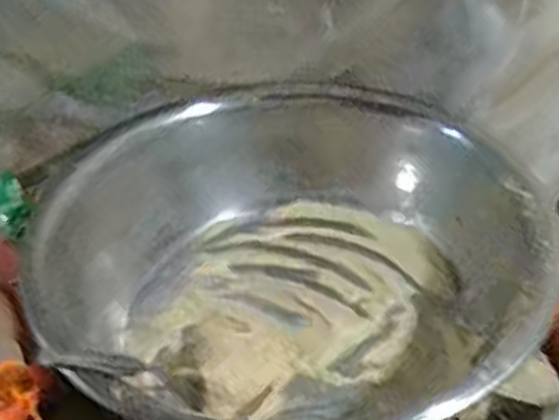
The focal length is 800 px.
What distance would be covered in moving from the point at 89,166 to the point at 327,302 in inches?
13.76

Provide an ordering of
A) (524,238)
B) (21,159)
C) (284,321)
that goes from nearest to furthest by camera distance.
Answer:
1. (524,238)
2. (284,321)
3. (21,159)

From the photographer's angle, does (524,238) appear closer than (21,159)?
Yes

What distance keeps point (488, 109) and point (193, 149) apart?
16.09 inches

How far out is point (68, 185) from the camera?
3.155 feet

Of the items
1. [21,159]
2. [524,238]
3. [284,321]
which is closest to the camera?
[524,238]

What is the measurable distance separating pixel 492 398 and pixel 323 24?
0.537 m

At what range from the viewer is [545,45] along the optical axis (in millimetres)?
1039

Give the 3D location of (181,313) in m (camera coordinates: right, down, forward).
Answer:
(-0.124, 0.133, 1.030)

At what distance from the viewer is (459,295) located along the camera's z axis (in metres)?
1.038

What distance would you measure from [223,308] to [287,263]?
0.417 ft

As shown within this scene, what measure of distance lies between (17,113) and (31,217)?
180 mm

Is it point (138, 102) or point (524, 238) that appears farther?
point (138, 102)

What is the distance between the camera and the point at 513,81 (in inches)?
41.76

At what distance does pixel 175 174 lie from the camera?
1127 millimetres

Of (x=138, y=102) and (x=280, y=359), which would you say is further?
(x=138, y=102)

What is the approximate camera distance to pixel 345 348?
99.7 centimetres

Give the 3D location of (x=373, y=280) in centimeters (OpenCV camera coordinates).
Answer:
(12.9, 9.6, 108.2)

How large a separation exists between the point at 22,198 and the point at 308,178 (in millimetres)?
387

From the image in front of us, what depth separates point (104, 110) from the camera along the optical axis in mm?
1120

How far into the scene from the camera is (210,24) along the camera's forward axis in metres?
1.075

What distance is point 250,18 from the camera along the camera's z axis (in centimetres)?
108.0

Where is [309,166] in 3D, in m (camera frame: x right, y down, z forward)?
(0.045, -0.063, 1.156)
